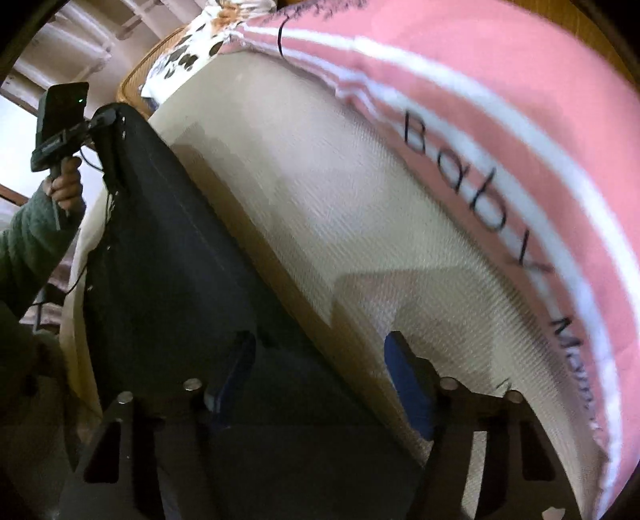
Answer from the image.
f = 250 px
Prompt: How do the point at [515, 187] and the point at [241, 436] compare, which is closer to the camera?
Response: The point at [515, 187].

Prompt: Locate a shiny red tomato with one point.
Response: Not in frame.

